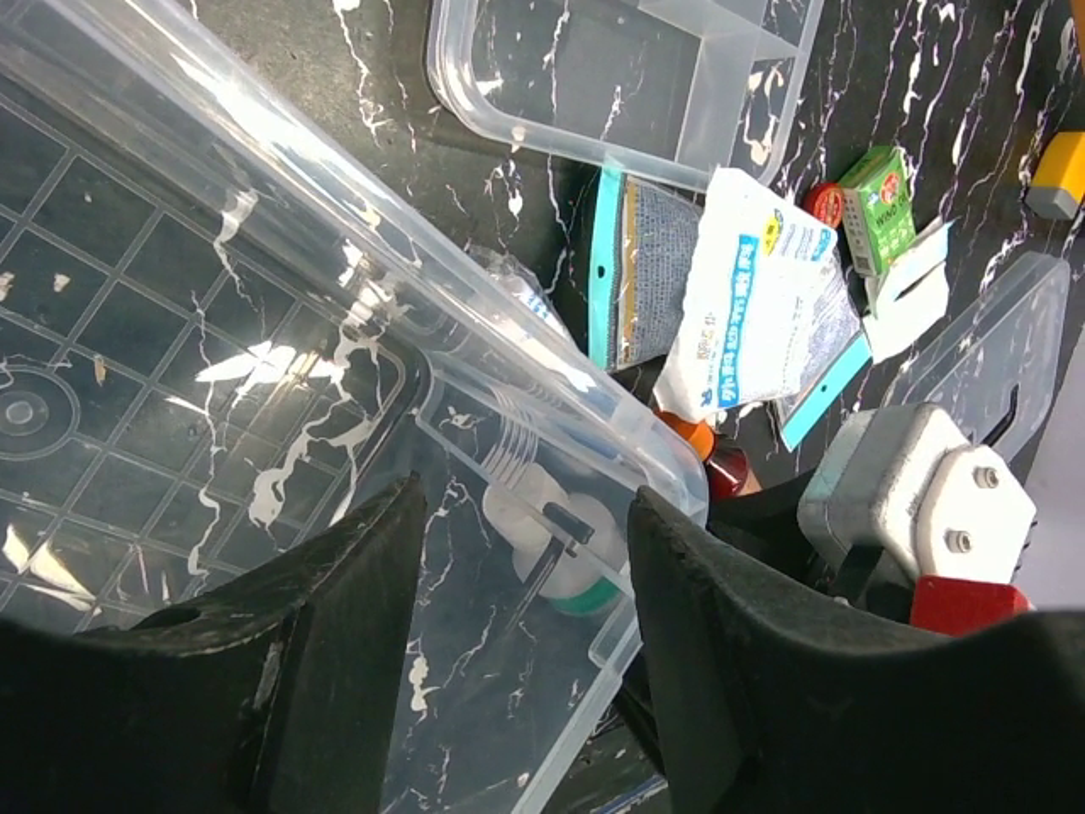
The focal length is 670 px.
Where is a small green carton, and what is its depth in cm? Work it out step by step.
Pixel: (879, 200)
Opposite edges: (869, 150), (885, 275)
Apparent size = sqrt((885 - 869)^2 + (275 - 150)^2) = 126 px
True size ≈ 6.4 cm
Depth = focal length * true size / apparent size = 670 * 6.4 / 126 = 34.0 cm
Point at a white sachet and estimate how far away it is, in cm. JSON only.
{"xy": [746, 306], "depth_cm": 27.0}
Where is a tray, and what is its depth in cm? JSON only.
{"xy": [577, 85], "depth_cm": 23.3}
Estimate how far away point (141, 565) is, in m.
0.200
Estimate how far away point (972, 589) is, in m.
0.143
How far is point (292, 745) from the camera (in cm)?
7.1
